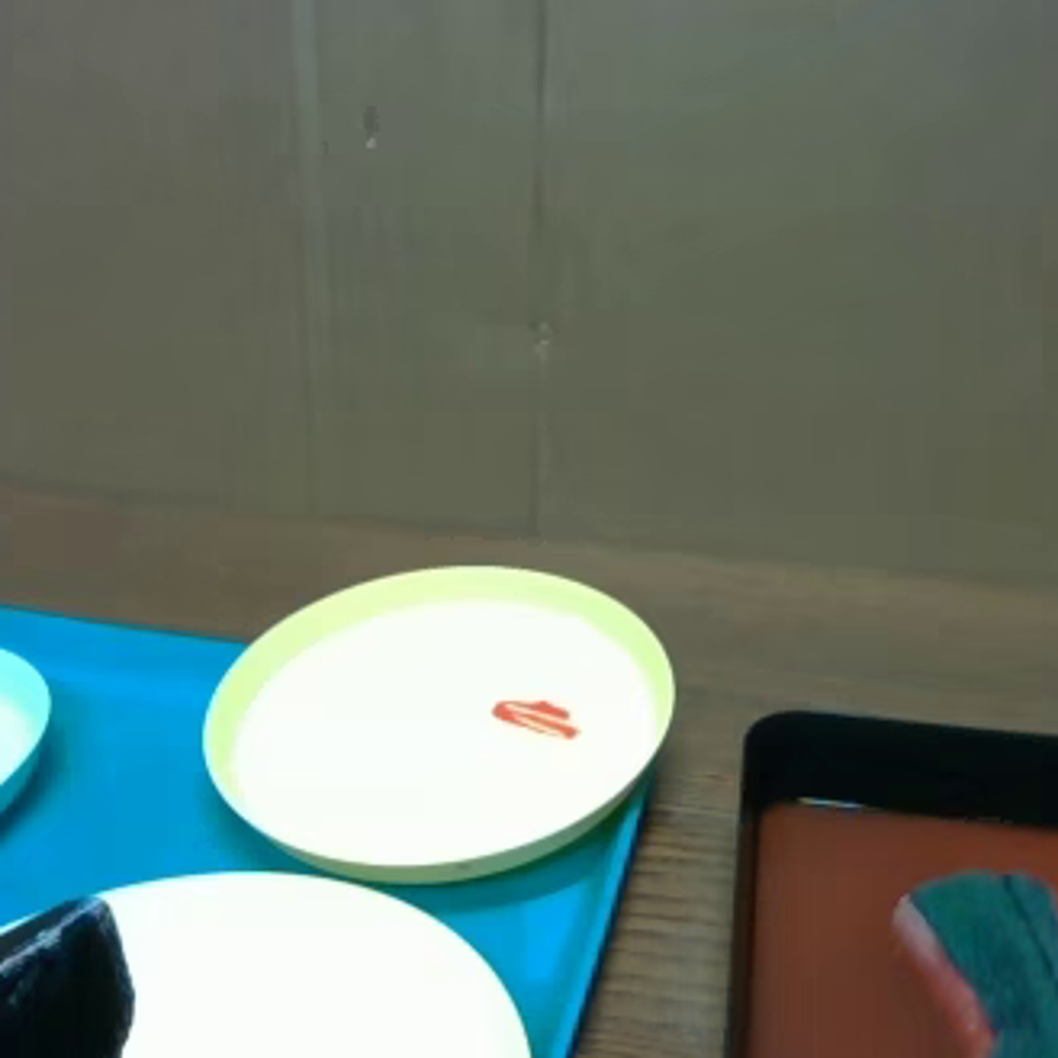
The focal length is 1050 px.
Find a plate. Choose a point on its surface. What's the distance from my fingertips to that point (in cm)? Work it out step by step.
Where the fingertips would meet: at (618, 957), depth ≈ 9.5 cm
Plate: at (432, 728), depth ≈ 43.0 cm
Ahead = object depth - fingertip depth = 43.0 - 9.5 = 33.5 cm
Right of the fingertips ≈ -7.7 cm
Down from the fingertips ≈ 2.9 cm
Distance = √(ahead² + right² + down²) = √(33.5² + (-7.7)² + 2.9²) = 34.5 cm
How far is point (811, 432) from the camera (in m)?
0.597
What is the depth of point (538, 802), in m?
0.389
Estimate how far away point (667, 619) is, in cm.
55.7
